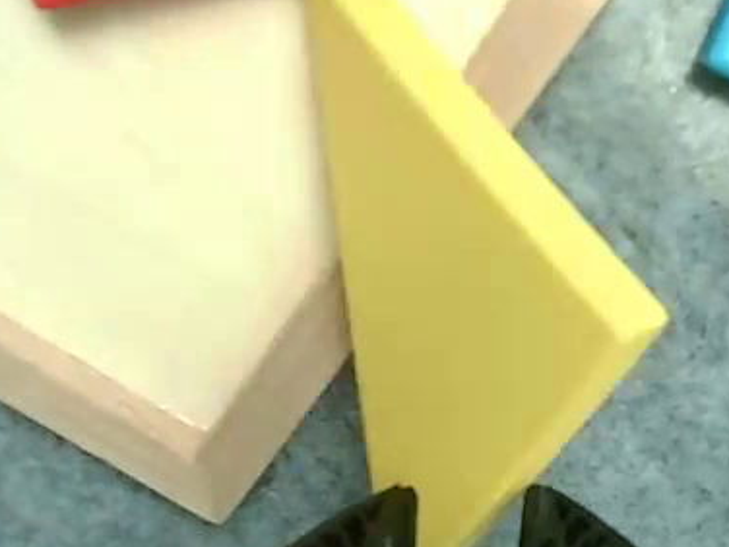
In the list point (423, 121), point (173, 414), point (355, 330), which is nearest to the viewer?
point (423, 121)

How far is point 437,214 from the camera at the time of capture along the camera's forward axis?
0.110m

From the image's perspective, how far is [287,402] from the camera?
0.470 ft

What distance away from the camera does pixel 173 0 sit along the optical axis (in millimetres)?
132

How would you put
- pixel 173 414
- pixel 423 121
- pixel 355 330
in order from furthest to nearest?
pixel 173 414 → pixel 355 330 → pixel 423 121

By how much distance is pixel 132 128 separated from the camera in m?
0.139

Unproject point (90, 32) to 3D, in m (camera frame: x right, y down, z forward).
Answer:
(-0.038, -0.034, 0.135)

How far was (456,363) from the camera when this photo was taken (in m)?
0.114

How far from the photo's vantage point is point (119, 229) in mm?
144

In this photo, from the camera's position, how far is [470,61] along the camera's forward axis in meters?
0.123

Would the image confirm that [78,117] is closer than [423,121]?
No

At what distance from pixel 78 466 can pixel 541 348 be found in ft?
0.322

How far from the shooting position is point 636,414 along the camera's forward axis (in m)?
0.145

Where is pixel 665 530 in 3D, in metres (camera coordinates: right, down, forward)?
(0.055, 0.047, 0.151)

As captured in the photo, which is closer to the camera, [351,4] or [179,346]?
[351,4]

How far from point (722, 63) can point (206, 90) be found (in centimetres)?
7.4

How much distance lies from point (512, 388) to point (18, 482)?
0.102 m

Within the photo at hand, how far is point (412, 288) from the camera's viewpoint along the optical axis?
0.118 meters

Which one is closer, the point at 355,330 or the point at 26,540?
the point at 355,330

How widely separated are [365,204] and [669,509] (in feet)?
0.263

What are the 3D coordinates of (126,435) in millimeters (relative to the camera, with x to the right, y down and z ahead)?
(-39, 27, 150)

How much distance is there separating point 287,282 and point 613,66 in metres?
0.060

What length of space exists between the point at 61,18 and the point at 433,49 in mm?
55
